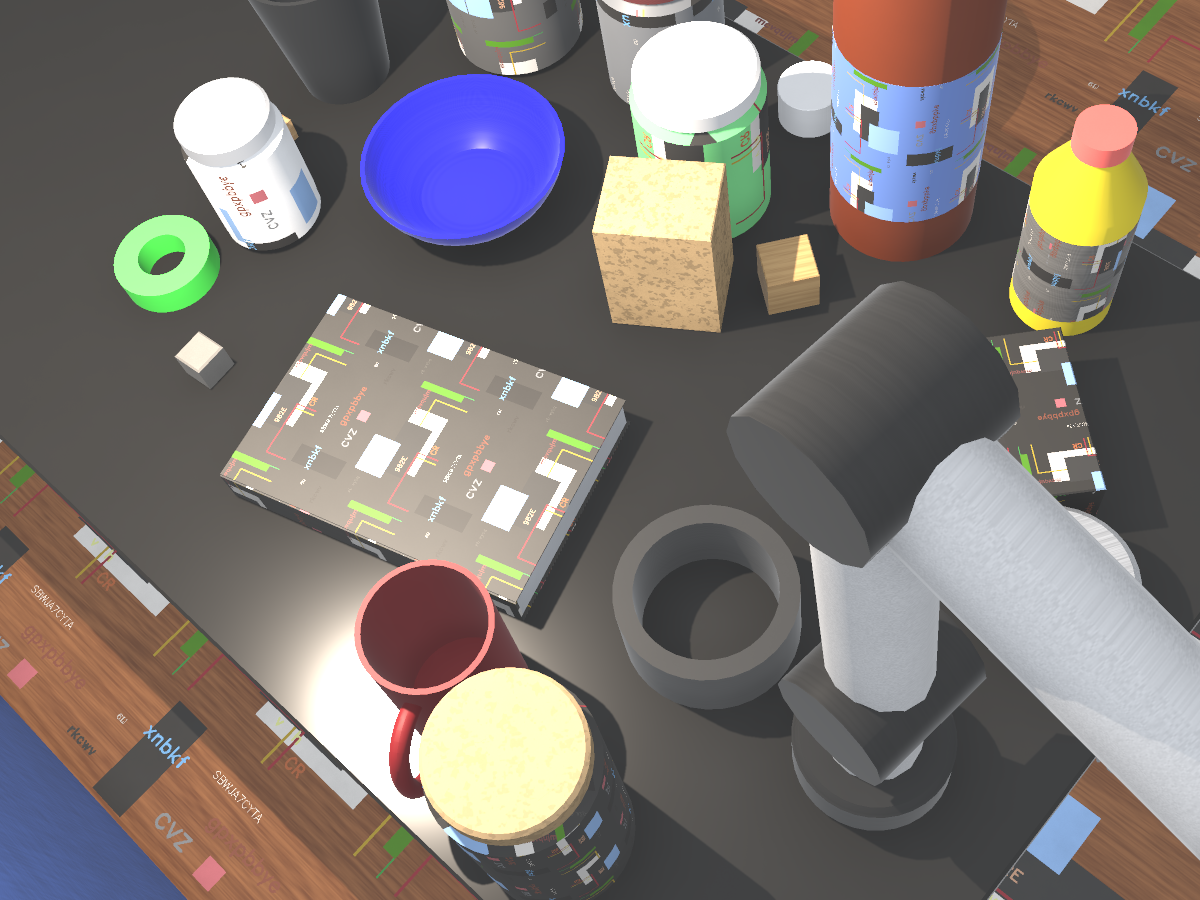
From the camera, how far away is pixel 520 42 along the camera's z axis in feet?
3.089

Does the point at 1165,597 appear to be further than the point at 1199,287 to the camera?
No

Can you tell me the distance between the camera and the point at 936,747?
2.264 feet

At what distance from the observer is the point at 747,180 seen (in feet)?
2.763

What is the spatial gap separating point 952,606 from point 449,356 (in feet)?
1.520

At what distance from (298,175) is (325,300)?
0.080 m

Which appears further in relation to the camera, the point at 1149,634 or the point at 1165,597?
the point at 1165,597

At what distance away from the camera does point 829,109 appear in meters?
0.898

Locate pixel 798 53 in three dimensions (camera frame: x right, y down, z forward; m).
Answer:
(0.266, -0.531, 1.897)

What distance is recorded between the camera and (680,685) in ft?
2.370

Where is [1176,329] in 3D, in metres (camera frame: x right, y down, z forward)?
(0.333, -0.070, 0.818)

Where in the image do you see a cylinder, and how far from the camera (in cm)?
(806,99), 89.8 cm

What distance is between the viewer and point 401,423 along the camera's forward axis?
32.53 inches

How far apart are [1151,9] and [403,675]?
1542mm

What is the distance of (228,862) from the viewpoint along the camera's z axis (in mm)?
1485

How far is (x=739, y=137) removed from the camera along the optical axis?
804 mm

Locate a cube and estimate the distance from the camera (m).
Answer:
[788,274], 0.833 m

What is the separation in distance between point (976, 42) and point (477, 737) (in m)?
0.420

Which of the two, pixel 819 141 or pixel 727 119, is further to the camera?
pixel 819 141
